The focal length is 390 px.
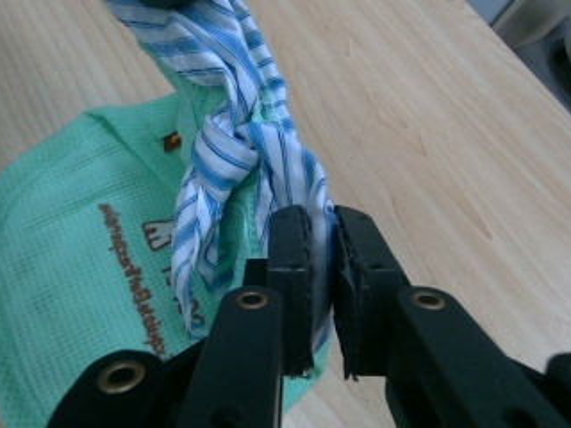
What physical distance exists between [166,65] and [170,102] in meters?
0.120

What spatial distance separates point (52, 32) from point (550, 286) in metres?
0.352

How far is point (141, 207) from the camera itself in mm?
193

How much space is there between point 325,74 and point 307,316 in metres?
0.240

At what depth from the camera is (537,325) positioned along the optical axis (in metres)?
0.238

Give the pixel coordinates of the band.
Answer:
[238, 141]

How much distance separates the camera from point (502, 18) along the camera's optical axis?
1.175 m

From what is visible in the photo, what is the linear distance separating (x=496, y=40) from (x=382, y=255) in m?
0.386

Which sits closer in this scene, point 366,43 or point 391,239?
point 391,239

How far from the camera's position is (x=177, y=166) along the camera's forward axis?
206 mm

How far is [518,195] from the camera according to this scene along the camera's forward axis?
284 millimetres

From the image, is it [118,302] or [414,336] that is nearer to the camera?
[414,336]

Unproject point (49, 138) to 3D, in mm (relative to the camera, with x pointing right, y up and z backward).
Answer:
(-122, 39, -198)

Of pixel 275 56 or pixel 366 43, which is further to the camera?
pixel 366 43

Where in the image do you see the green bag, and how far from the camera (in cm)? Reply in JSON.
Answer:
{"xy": [59, 286], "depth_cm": 16.7}

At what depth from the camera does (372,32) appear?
1.051ft

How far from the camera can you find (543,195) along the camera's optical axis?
291 mm

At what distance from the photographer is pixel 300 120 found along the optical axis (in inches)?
10.05

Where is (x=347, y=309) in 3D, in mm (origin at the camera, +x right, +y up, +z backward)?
(13, -20, -82)
